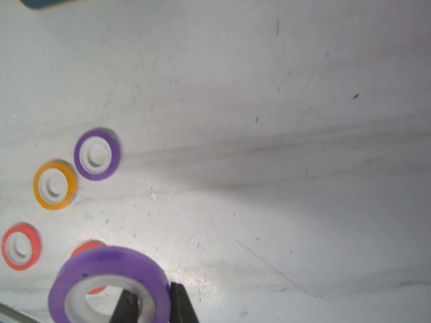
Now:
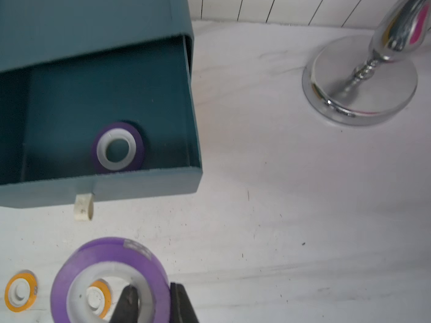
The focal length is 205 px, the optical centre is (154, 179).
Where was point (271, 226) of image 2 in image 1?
[307, 74]
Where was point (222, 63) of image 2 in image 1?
out of view
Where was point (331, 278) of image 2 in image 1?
[388, 145]
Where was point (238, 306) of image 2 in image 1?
[243, 187]
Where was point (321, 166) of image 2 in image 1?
out of view
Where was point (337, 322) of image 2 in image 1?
[384, 202]
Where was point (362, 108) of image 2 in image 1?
out of view
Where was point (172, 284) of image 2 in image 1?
on the gripper
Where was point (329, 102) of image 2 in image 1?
out of view
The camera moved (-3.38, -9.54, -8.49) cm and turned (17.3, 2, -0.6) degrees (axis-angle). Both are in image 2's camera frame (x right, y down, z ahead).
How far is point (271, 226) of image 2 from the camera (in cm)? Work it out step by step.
In image 1: (307, 74)
Lens distortion: small, but non-square pixels can throw off triangulation
Depth by eye ≈ 30.7 cm
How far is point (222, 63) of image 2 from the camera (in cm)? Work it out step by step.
In image 1: out of view, so can't triangulate
Depth by eye ≈ 39.7 cm
